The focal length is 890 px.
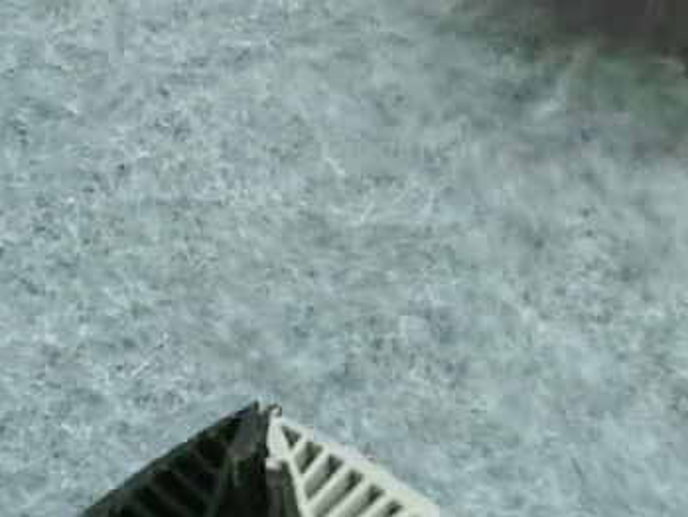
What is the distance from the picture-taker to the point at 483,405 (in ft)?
0.476

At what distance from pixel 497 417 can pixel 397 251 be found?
32mm

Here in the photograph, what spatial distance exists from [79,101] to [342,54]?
0.048 metres

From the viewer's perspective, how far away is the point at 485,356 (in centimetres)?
14.7

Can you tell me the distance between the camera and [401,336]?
0.486 feet

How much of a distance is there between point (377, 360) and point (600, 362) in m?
0.036

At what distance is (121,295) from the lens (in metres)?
0.151

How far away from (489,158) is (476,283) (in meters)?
0.022

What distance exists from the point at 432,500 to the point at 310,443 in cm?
3.5

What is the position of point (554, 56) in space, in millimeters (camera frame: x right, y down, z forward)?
(36, -35, 158)

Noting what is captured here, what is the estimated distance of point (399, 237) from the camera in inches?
5.98

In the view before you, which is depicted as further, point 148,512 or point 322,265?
point 322,265

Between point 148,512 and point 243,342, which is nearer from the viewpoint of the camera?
point 148,512

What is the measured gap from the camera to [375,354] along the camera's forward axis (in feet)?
0.484

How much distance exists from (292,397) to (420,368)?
2.2cm

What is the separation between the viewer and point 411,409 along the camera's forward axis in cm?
14.5

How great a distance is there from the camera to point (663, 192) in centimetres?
15.2

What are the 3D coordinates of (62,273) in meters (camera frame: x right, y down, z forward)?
(-0.049, 0.003, 0.152)

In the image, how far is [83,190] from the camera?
156 millimetres

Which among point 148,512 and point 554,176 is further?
point 554,176

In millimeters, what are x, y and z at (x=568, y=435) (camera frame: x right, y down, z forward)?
(36, 28, 144)
